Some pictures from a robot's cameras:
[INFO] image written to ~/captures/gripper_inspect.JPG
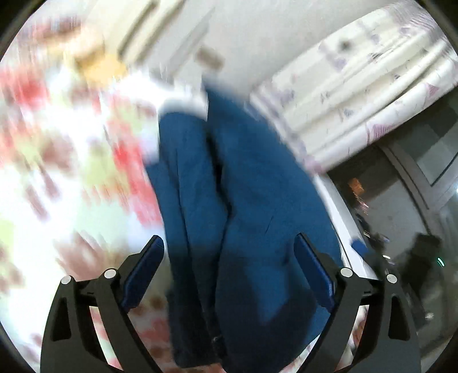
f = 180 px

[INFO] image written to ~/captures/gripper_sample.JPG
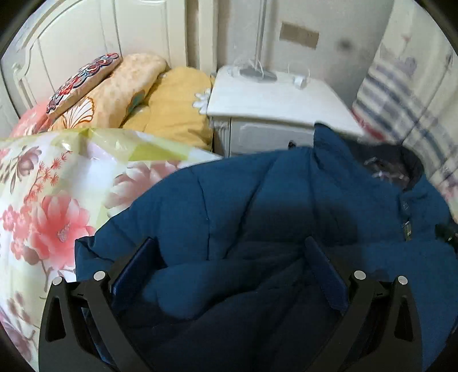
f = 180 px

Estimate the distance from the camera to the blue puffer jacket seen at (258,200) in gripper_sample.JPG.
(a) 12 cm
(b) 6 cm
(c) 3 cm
(a)
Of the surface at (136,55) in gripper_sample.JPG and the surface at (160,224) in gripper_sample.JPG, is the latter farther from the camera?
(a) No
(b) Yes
(a)
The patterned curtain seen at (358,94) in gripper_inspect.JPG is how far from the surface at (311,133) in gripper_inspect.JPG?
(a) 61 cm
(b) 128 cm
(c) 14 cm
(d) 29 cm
(d)
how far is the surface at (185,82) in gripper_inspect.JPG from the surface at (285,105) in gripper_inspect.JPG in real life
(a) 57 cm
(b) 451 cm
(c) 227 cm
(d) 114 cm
(a)
